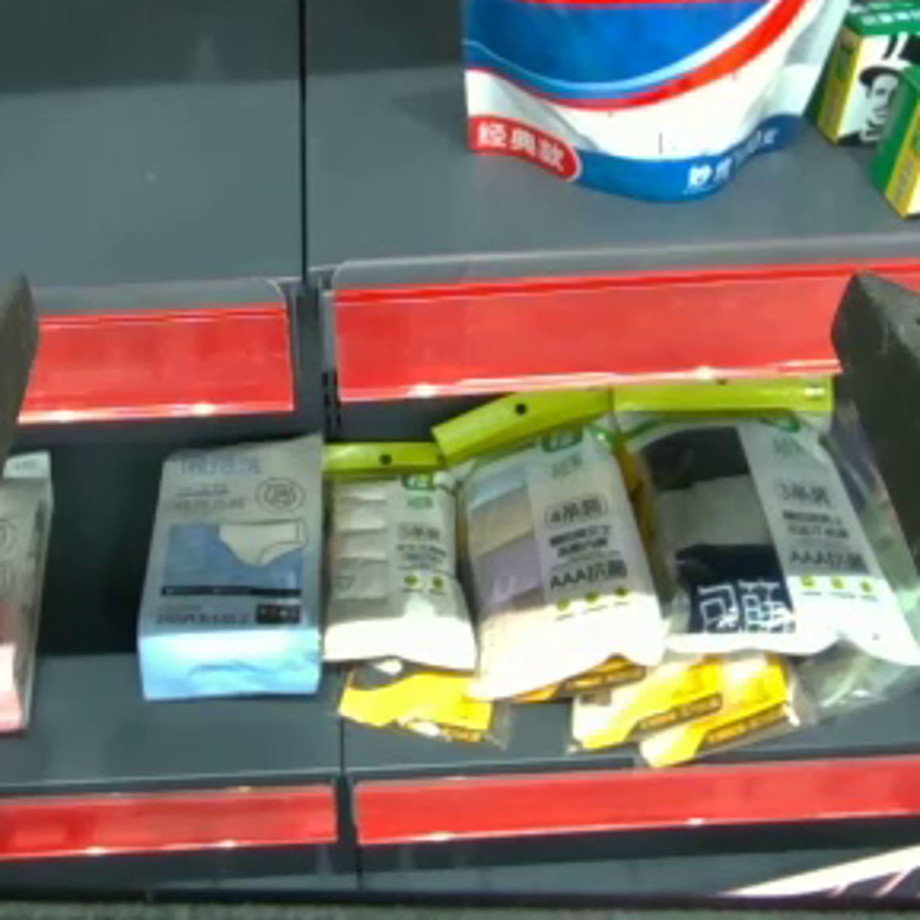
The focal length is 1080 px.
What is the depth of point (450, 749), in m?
0.678
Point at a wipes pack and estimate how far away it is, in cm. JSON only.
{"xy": [230, 590], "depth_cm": 71.6}
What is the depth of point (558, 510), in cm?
72.4
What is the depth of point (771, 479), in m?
0.697
